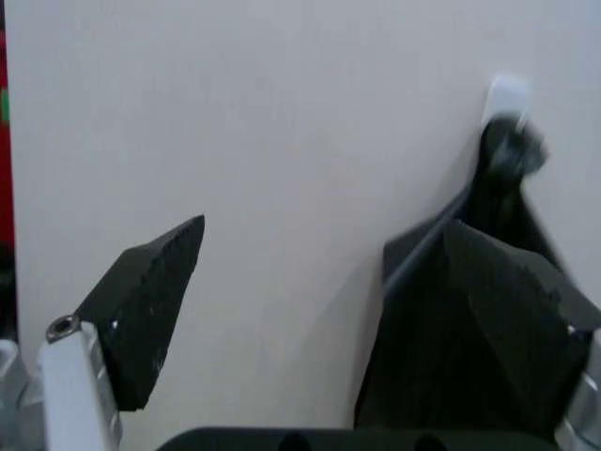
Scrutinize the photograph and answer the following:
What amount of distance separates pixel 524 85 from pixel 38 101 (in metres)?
0.584

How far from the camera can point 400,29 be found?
357mm

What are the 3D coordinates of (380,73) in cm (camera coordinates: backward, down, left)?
(-36.6, -13.8, -10.0)

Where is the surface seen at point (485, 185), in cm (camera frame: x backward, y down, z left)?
(-36.6, -3.7, -22.8)

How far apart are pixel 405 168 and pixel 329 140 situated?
4.00 inches

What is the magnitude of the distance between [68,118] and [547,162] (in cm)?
60.0

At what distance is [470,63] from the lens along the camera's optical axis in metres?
0.366

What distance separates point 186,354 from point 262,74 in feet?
0.986

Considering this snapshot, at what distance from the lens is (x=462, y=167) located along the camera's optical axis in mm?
390

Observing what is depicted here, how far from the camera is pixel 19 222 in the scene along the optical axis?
1.263ft

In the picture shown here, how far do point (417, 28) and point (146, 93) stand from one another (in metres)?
0.326

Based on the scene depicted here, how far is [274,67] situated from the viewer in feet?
1.183

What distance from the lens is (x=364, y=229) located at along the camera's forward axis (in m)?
0.402

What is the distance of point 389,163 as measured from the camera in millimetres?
387

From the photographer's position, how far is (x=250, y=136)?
37.5 centimetres

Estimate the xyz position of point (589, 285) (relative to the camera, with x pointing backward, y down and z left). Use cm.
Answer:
(-42.0, 6.1, -40.5)

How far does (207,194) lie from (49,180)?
19.4 cm

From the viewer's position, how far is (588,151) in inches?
15.28
